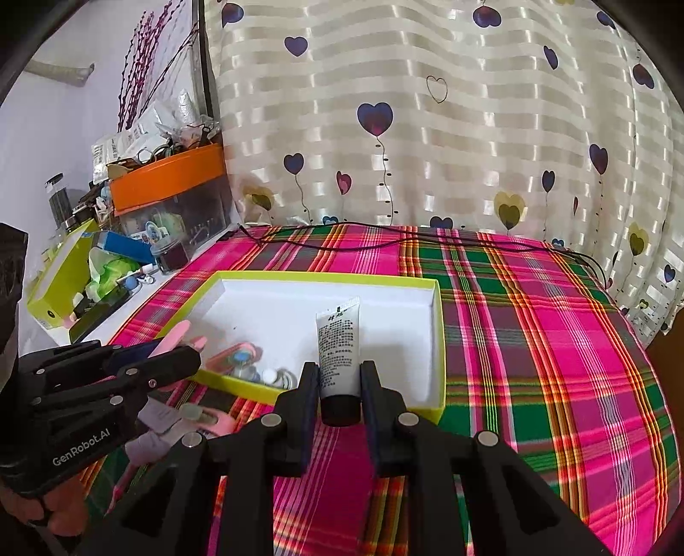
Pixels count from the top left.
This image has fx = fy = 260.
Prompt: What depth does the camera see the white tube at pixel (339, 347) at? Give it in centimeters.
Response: 12.4 centimeters.

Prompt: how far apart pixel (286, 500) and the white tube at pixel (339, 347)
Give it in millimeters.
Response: 119 millimeters.

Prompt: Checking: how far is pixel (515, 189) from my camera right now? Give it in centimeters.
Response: 38.6 centimeters.

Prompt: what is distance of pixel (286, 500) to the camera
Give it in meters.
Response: 0.137 meters.

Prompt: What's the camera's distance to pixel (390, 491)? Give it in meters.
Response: 0.138 meters.

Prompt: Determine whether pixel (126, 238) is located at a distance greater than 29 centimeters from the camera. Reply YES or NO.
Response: YES.

